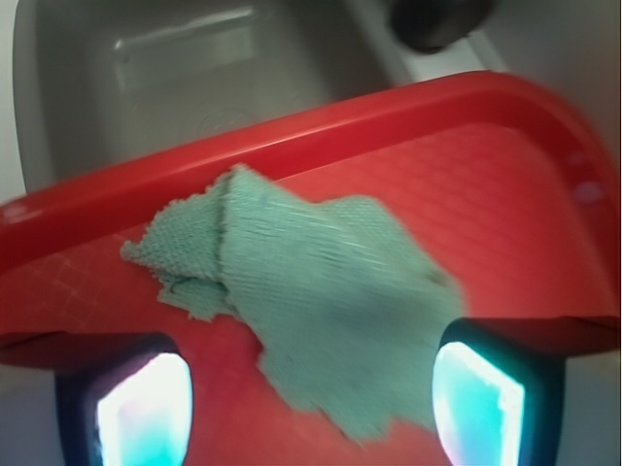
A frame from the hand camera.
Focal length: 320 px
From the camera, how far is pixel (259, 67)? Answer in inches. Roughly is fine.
~7 in
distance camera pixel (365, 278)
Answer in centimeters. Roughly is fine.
~11 cm
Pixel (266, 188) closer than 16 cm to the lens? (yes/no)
Yes
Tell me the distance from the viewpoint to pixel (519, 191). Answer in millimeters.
~138 mm
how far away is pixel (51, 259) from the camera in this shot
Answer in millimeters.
~109 mm
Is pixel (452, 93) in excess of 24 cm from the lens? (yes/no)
No
